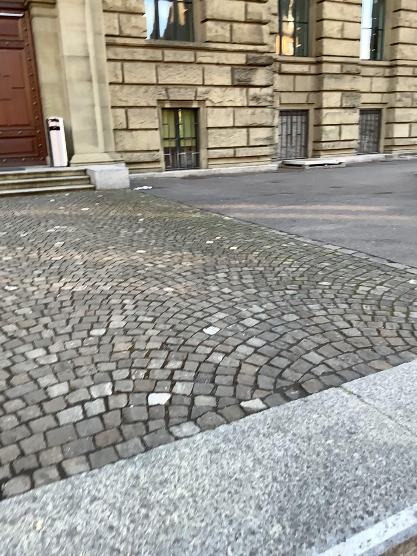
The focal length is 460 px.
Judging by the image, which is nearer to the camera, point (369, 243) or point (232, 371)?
point (232, 371)

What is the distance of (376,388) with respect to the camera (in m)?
1.97

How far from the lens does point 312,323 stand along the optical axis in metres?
2.66

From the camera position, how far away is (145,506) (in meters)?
1.40

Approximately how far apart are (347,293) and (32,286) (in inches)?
88.3

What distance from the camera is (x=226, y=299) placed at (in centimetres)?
306

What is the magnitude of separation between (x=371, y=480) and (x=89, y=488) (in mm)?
900

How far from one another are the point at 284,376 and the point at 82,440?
36.7 inches

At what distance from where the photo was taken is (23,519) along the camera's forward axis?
136 centimetres

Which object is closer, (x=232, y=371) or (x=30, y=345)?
(x=232, y=371)

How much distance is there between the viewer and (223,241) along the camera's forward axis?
456cm

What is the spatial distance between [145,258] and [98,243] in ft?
2.56

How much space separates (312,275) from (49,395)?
2.16 metres

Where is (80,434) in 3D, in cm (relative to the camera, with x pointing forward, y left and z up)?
(175, 48, -62)

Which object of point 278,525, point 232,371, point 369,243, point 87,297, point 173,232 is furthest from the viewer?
point 173,232

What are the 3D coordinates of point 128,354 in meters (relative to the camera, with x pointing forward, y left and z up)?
(2.35, 0.41, -0.42)

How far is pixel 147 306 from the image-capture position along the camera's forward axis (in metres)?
2.96

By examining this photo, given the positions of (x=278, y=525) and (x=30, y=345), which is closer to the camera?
(x=278, y=525)

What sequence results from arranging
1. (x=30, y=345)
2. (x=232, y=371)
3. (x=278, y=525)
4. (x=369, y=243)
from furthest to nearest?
(x=369, y=243) → (x=30, y=345) → (x=232, y=371) → (x=278, y=525)

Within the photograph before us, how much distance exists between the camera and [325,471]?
1511mm

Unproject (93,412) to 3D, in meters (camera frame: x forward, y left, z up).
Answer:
(1.88, 0.47, -0.57)

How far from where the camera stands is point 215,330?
8.55 feet

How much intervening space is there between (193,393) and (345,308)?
1.29 metres
